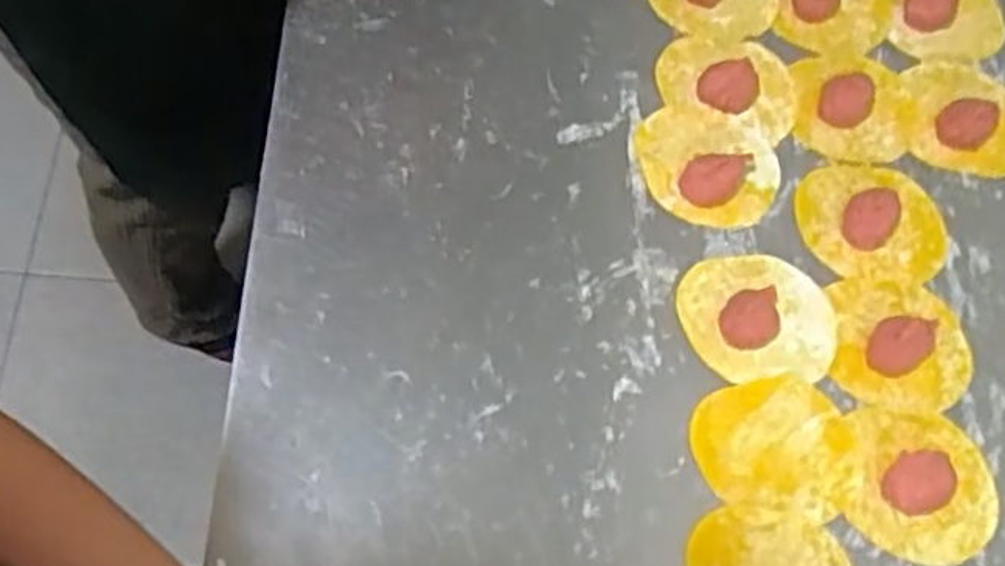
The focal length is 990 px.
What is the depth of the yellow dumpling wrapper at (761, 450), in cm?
54.3
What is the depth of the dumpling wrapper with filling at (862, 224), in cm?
59.3
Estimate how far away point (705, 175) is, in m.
0.59
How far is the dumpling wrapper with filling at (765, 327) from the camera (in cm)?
56.4
